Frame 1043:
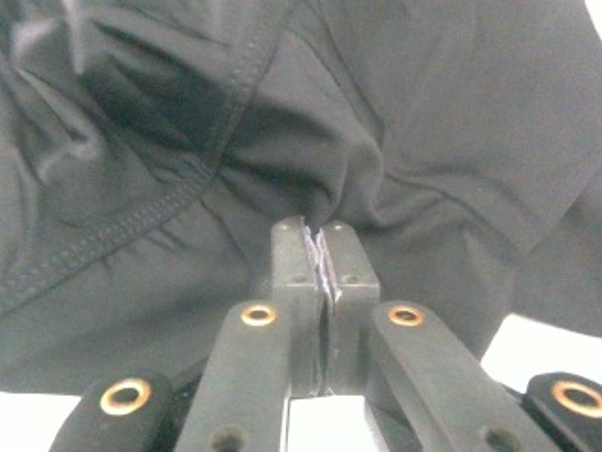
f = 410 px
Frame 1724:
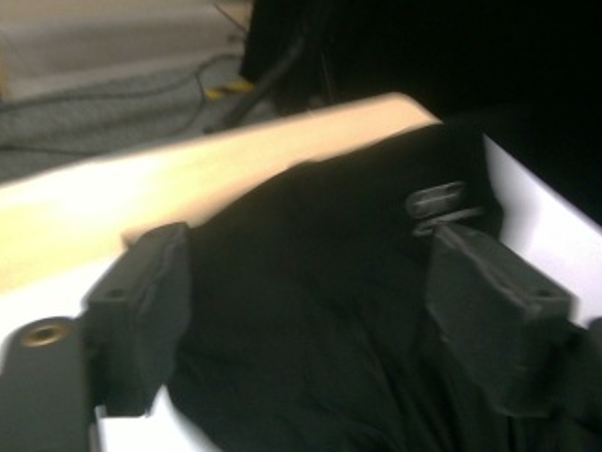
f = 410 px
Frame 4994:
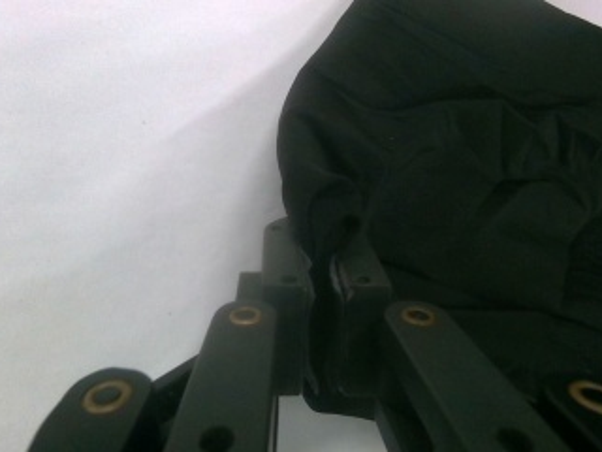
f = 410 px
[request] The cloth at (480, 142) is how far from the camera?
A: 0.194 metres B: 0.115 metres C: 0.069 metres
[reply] A
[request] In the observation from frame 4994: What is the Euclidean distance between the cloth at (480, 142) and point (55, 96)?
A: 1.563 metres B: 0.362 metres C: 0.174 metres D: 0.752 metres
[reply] C
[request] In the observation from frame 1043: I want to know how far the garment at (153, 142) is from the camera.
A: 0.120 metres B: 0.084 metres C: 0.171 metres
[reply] A
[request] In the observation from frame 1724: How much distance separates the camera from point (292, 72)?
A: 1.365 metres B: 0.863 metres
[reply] A
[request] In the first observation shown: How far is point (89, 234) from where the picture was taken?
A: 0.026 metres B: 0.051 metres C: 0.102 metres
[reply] C
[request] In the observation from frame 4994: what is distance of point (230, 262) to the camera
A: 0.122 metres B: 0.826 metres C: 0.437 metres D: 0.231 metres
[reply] A
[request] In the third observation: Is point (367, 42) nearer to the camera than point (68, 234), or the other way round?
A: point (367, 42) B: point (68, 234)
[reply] B
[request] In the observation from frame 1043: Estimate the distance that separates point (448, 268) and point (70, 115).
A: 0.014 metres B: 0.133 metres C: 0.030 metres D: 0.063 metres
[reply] B
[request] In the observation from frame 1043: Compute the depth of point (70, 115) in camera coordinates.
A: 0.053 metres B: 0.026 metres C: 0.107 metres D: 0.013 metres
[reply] C
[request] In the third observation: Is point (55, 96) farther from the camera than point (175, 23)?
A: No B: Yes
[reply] A
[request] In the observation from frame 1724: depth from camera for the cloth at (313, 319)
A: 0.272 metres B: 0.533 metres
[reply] A
